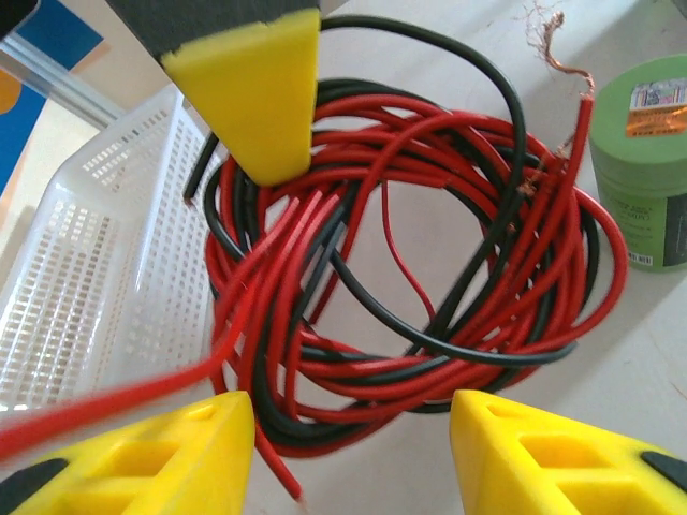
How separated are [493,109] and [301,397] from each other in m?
0.270

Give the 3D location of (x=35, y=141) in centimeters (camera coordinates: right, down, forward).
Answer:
(-47.0, -17.7, 63.7)

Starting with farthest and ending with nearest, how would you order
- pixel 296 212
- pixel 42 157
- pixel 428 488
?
pixel 42 157 > pixel 428 488 > pixel 296 212

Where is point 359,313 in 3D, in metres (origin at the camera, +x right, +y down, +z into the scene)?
(0.011, 0.043, 0.323)

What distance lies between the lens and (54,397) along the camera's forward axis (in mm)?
458

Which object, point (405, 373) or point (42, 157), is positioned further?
point (42, 157)

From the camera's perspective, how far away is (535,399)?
23.4cm

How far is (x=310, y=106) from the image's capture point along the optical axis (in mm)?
99

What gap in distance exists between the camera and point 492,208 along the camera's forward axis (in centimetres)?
12.0

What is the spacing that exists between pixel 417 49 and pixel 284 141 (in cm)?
36.7

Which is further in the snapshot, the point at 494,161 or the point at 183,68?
the point at 494,161

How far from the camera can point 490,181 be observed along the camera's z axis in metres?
0.119

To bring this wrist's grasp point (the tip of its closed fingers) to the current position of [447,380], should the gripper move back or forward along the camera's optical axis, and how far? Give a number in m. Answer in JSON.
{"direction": "forward", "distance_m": 0.018}

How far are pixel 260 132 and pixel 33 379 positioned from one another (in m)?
0.501

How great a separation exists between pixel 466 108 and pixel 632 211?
198mm

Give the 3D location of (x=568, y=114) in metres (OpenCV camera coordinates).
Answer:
(0.158, -0.101, 0.295)

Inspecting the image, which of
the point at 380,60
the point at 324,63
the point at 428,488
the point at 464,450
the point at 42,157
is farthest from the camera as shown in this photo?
the point at 42,157

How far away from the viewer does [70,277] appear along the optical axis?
0.517 m

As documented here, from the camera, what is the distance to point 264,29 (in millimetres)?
86

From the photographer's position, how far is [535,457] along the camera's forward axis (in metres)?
0.072

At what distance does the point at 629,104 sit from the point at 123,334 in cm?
32.1

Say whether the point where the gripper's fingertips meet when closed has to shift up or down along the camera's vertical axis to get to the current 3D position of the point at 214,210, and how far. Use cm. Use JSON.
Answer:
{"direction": "up", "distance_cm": 4.7}

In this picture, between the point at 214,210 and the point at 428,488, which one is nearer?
the point at 214,210

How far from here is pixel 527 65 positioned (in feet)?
1.089

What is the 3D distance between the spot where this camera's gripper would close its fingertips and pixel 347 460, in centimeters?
21.1

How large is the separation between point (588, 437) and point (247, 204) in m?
0.090

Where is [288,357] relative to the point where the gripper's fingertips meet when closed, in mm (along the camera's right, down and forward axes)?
(-15, -11, 7)
